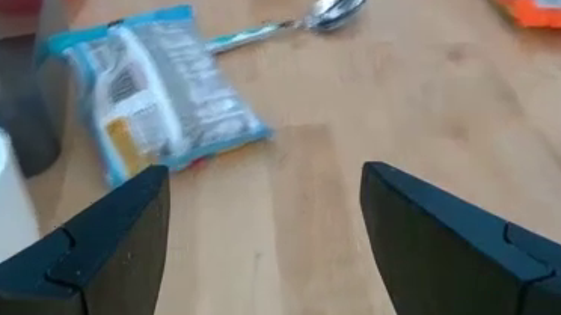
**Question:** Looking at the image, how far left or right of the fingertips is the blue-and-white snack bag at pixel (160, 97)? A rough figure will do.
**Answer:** 0.05 m to the left or so.

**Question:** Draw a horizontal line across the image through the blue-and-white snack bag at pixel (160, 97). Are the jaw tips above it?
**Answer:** No.

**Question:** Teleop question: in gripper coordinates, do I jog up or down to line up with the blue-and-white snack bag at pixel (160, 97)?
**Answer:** Move down.

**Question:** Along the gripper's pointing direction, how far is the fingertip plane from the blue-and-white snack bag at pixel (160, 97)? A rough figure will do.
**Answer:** The blue-and-white snack bag at pixel (160, 97): 0.21 m.

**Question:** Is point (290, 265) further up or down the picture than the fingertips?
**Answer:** In the picture, point (290, 265) appears further down.

